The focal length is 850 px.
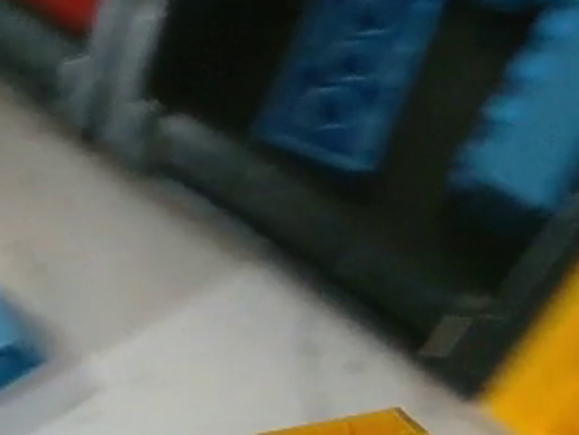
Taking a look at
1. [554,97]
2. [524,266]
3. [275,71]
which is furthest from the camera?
[275,71]

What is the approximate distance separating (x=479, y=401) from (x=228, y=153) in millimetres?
86

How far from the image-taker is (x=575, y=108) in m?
0.23

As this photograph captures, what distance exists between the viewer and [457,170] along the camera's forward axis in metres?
0.25

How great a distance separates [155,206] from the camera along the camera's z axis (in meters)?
0.26

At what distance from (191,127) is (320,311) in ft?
0.22

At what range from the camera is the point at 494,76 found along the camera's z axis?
263 mm

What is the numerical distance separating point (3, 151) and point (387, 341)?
137 millimetres

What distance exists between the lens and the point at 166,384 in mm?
239

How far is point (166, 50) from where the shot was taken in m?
0.21

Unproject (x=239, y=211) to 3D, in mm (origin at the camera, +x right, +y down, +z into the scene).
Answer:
(-13, -2, 219)

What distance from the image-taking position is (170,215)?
0.26 m

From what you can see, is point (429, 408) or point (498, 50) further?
point (498, 50)

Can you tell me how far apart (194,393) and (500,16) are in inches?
5.90

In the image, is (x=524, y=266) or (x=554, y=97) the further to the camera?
(x=554, y=97)

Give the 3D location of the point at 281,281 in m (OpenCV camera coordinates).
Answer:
(-0.003, 0.019, 0.249)

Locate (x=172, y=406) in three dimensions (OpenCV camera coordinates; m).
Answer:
(-0.033, 0.053, 0.238)

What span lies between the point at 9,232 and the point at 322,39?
0.368 feet

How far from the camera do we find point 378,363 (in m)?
0.24

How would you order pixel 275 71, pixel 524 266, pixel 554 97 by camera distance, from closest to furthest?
pixel 524 266 → pixel 554 97 → pixel 275 71

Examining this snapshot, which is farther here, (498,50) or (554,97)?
(498,50)

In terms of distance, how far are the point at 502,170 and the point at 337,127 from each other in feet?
0.15

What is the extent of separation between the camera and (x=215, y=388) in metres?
0.24
